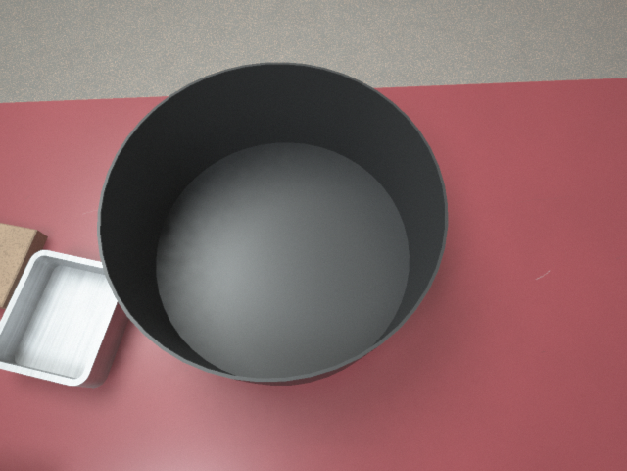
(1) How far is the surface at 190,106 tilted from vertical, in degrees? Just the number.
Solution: 2
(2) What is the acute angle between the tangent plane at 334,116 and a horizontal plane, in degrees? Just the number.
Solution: 88
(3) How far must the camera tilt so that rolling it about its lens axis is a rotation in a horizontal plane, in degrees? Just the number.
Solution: 22
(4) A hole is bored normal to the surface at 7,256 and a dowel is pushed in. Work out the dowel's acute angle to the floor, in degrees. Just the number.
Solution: 90
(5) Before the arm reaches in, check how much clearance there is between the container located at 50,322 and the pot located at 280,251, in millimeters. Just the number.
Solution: 11
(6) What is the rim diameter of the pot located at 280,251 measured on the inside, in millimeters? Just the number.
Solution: 176
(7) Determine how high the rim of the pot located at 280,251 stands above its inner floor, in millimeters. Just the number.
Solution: 78
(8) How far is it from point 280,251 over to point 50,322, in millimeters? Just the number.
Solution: 155
